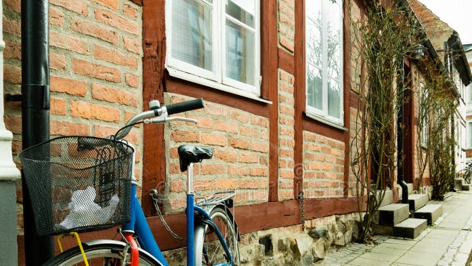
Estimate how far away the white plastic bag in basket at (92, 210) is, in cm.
136.7
